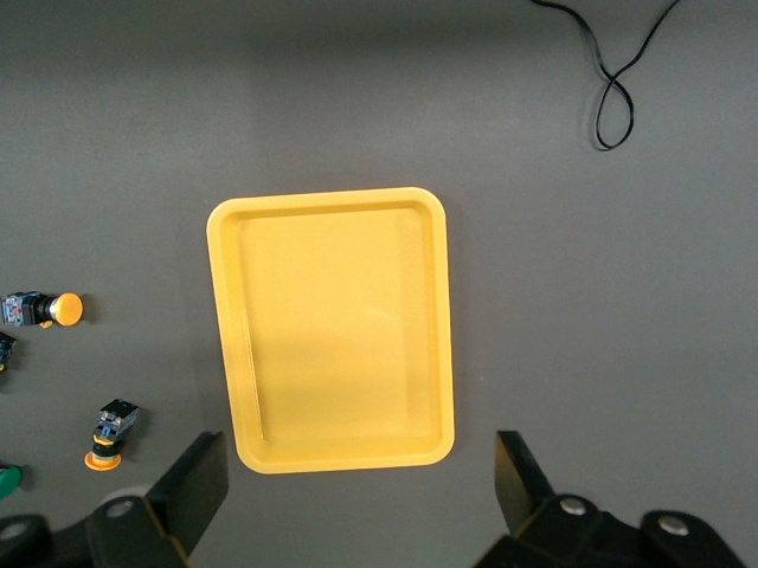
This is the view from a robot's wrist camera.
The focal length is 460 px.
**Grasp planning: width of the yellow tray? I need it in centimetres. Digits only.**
26.5

